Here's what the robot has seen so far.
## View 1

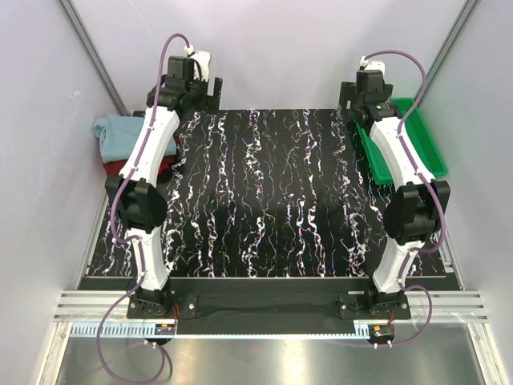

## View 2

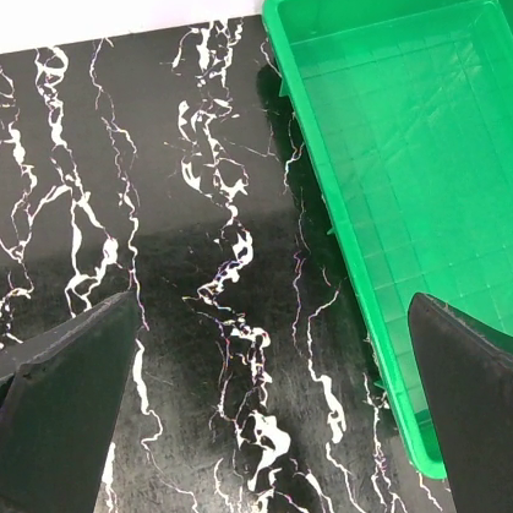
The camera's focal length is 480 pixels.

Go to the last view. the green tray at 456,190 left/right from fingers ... 158 millimeters to the right.
